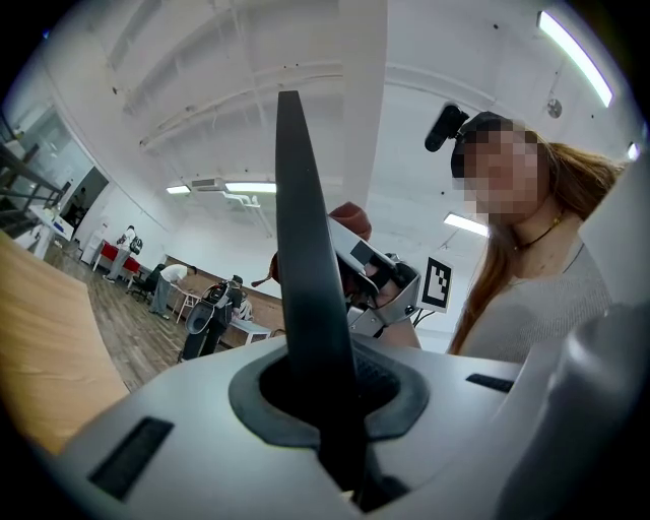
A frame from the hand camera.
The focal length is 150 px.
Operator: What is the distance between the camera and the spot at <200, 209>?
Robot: 4.19 m.
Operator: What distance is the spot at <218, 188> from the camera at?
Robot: 2.63 m.
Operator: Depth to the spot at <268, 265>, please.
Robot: 3.66 m.
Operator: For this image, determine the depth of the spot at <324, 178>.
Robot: 2.75 m.
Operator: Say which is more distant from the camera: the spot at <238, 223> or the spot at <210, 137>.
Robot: The spot at <238, 223>.
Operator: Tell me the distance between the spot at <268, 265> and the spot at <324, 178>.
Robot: 2.38 m.
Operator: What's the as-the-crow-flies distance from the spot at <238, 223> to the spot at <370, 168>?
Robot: 4.32 m.
